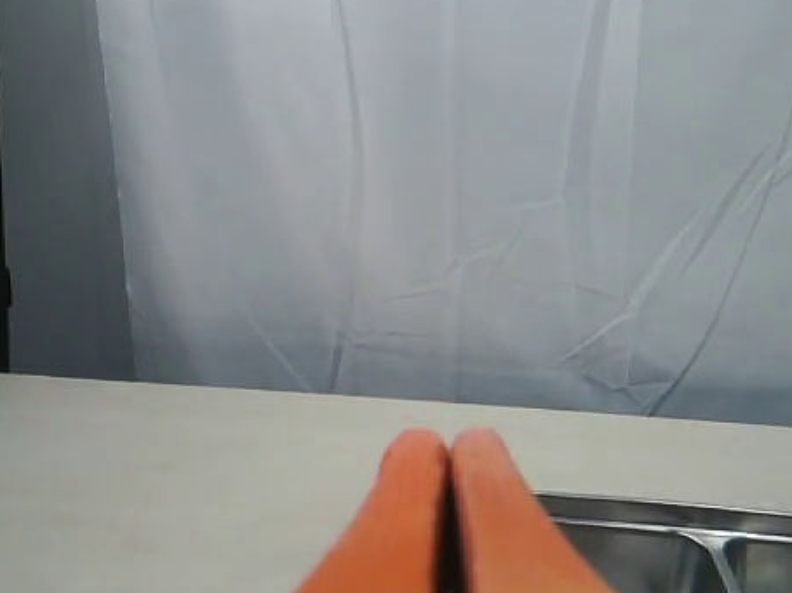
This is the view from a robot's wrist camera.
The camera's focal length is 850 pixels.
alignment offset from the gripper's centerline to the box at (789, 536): right: 7.2 inches and down: 8.6 inches
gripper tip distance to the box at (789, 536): 15.5 inches
